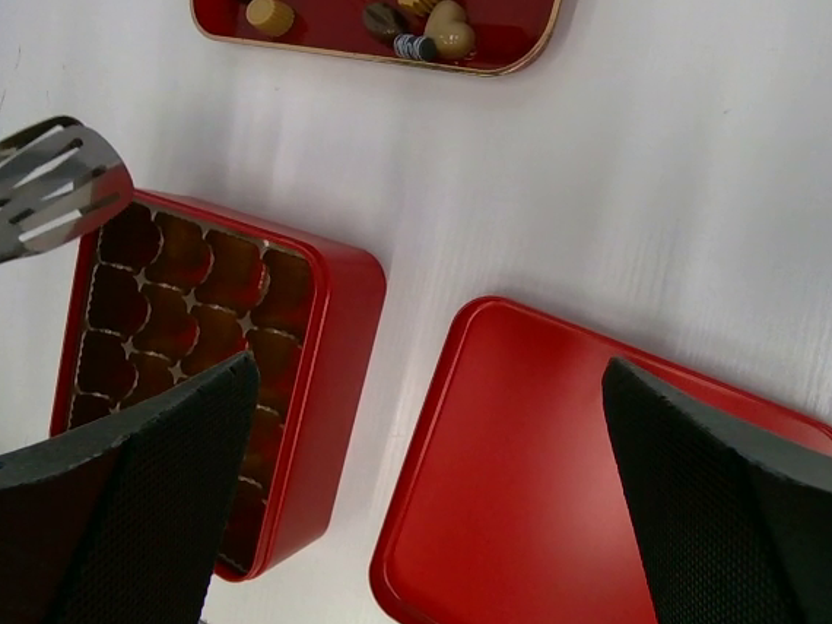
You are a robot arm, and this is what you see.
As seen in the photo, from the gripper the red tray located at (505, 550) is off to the right.
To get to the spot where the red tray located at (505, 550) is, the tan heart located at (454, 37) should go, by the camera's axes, 1 inch right, 10 inches down and 0 inches forward.
